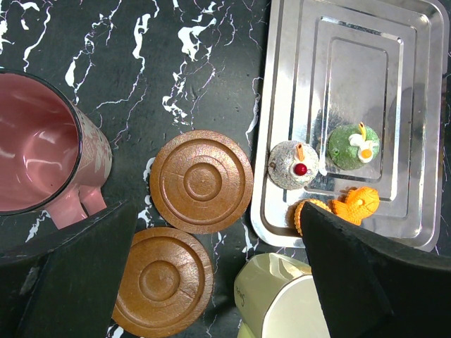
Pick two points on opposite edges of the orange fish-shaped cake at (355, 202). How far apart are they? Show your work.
Real size ~ 3.3 cm
Edge pixels: (350, 192), (363, 217)
Apparent size = sqrt((363 - 350)**2 + (217 - 192)**2) = 28 px
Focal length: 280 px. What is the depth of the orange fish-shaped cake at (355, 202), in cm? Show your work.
Depth = focal length * real size / apparent size = 280 * 3.3 / 28 = 33.0 cm
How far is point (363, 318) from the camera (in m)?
0.084
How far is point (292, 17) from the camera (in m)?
0.334
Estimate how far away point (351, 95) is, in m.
0.346
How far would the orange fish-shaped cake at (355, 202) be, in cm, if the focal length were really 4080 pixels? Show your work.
Depth = focal length * real size / apparent size = 4080 * 3.3 / 28 = 480.9 cm
